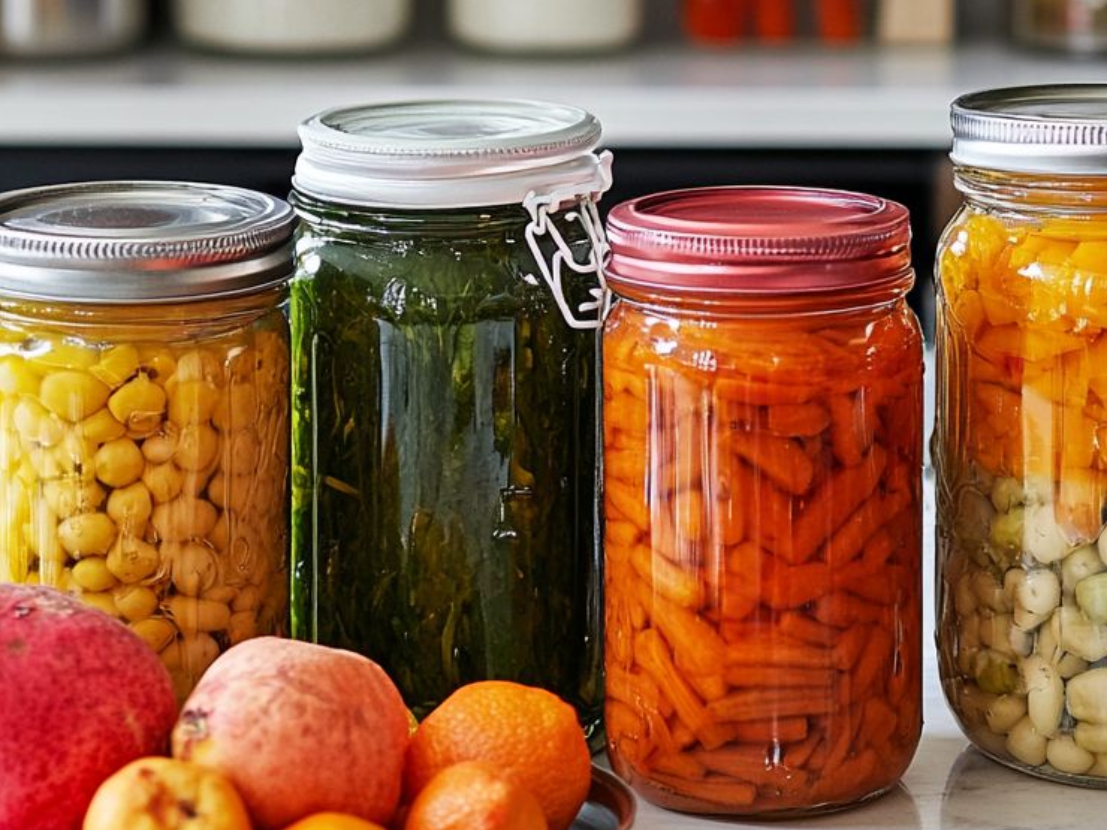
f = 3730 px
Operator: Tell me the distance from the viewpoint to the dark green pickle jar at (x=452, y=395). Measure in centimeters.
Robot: 99.3 centimeters.
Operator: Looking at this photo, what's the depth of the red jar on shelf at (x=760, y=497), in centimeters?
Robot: I'd estimate 95.4 centimeters.
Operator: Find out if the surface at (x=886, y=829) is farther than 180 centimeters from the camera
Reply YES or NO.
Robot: NO
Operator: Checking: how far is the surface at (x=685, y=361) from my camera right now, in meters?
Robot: It's 0.952 meters away.
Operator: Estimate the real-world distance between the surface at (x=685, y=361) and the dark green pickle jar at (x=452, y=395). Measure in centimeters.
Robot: roughly 7.7 centimeters
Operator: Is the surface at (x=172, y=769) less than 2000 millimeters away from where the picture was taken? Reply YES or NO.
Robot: YES
